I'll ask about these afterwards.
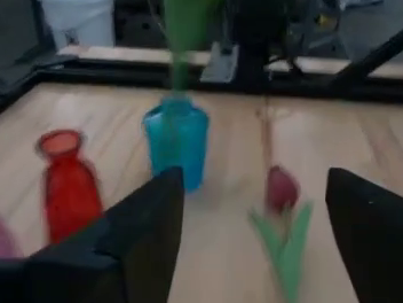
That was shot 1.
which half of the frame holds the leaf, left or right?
Right.
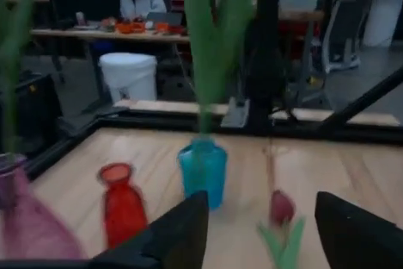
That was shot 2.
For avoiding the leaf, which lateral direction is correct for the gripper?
Left.
